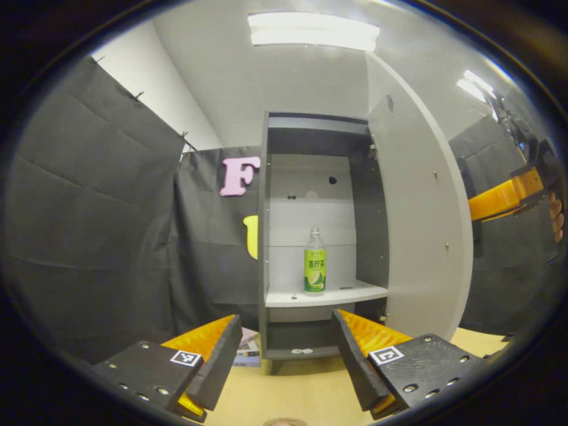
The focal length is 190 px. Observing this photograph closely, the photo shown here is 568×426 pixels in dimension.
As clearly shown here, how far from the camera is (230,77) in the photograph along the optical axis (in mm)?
1784

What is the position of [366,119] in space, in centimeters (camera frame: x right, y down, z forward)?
(31.2, -40.1, 58.5)

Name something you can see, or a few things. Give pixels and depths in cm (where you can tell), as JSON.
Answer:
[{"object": "cabinet door", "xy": [423, 219], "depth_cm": 34.6}, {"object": "white shelf", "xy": [326, 294], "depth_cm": 50.7}, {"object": "round coaster", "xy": [284, 422]}, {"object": "tan table", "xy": [305, 396]}, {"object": "bottle", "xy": [315, 263], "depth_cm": 51.3}]

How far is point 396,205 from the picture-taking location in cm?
46.2

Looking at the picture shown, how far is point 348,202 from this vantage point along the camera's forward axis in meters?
0.808

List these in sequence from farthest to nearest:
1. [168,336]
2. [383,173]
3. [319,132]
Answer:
[168,336], [319,132], [383,173]

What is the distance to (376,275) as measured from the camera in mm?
559

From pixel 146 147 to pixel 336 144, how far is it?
112.0 centimetres

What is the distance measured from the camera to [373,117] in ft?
1.772

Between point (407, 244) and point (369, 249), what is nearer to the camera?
point (407, 244)

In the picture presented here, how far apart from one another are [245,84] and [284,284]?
2.677 m

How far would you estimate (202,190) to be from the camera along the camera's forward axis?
1241 mm

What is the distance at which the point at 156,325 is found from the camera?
710 millimetres

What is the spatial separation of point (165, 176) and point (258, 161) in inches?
27.51

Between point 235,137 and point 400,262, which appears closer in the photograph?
point 400,262

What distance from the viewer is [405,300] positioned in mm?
361

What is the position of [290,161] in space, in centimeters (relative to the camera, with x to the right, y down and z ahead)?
(2.9, -27.0, 84.8)

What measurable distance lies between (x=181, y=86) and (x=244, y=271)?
8.834ft
